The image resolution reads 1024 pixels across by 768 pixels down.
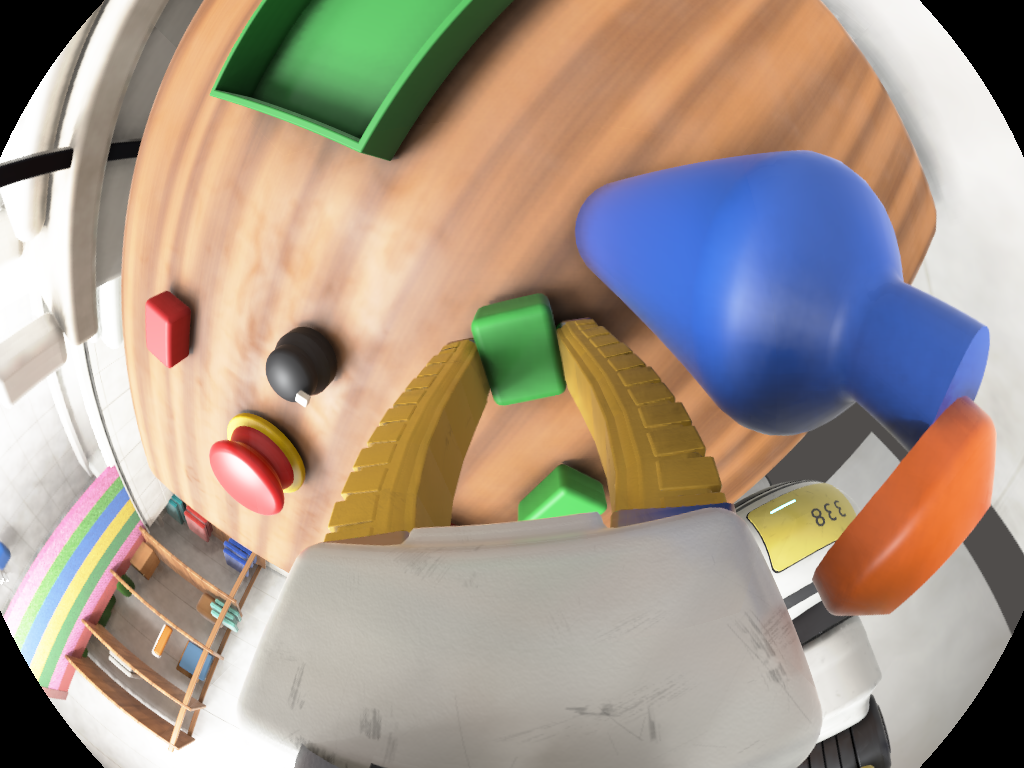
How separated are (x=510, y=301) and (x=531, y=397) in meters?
0.048

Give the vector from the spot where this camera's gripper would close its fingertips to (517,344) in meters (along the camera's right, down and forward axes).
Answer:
(-0.003, -0.005, -0.016)

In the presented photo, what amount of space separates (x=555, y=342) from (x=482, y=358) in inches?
1.37

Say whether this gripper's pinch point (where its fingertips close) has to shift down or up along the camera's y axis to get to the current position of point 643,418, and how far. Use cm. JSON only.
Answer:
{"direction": "down", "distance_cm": 2.2}

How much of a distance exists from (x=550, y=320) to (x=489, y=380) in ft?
0.136

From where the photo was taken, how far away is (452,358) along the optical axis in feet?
0.480

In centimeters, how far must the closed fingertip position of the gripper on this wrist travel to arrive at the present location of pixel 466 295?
4.5

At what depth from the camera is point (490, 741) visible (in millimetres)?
22

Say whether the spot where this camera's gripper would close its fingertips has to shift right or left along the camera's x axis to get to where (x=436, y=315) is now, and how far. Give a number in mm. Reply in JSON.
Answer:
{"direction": "left", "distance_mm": 46}

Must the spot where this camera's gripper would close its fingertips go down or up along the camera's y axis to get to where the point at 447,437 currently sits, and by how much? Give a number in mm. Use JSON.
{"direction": "down", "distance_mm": 31}

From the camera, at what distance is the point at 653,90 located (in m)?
0.113

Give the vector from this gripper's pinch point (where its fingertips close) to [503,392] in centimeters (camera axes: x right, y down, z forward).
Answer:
(-0.9, 1.7, -0.3)

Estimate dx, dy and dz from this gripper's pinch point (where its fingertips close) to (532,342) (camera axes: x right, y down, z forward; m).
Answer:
(0.004, -0.006, -0.017)

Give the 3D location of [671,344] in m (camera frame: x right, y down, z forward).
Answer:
(0.033, -0.008, 0.065)

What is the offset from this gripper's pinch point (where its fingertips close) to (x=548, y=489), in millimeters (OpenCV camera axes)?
(19, 83, 49)

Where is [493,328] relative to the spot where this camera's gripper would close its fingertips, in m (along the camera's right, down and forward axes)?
(-0.013, -0.012, -0.019)

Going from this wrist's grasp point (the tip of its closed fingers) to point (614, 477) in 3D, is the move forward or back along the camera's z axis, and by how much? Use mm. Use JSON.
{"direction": "back", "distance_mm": 92}

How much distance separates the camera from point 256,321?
0.180 m

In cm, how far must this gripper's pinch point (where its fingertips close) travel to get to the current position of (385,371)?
8.7

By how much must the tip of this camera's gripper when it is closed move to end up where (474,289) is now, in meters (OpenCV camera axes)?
(-0.025, -0.036, 0.003)
